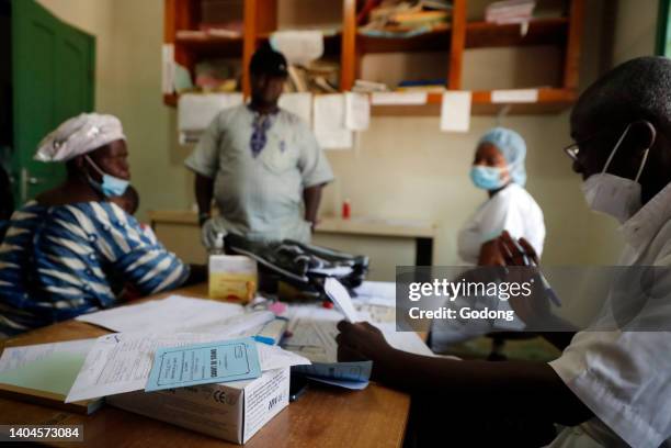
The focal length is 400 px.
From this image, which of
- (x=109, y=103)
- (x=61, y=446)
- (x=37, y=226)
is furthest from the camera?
(x=109, y=103)

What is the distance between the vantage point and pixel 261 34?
8.10ft

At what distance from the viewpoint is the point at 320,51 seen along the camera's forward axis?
7.88 feet

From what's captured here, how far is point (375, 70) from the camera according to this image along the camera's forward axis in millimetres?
2676

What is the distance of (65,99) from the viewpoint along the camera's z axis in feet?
8.80

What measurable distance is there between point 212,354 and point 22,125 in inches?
101

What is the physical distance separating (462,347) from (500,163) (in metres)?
0.89

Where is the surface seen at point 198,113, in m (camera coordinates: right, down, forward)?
(-0.88, -0.71, 2.54)

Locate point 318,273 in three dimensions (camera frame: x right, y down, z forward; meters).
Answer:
(-0.05, 0.14, 1.08)

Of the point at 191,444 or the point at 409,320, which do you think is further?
the point at 409,320

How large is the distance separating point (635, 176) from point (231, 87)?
7.66 ft

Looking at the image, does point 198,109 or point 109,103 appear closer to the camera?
point 198,109

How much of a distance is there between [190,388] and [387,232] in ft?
5.81

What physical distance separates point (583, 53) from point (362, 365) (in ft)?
8.32

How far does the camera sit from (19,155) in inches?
91.7

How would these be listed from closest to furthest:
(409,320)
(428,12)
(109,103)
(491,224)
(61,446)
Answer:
(61,446), (409,320), (491,224), (428,12), (109,103)

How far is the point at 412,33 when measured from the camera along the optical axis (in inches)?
88.6

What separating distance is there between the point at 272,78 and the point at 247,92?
2.52 feet

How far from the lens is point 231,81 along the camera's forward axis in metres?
2.57

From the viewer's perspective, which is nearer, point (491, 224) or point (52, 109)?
point (491, 224)

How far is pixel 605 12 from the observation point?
228cm

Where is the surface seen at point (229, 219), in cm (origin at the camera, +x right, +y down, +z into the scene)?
(-51, -2, 189)

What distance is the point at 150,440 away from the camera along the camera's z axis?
47cm
